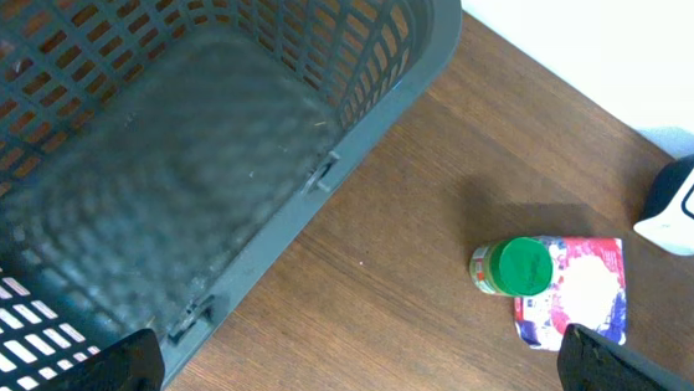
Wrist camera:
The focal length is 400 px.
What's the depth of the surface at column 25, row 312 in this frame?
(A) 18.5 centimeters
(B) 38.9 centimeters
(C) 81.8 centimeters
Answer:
B
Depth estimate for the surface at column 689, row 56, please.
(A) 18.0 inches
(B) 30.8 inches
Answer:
A
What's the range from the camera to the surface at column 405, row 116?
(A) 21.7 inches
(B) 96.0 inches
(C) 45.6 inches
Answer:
A
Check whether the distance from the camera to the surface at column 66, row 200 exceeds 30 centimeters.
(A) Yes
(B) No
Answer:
A
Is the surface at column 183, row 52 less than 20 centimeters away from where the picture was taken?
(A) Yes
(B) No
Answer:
B
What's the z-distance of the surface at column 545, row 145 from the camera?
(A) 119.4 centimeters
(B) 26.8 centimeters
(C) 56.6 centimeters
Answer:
C
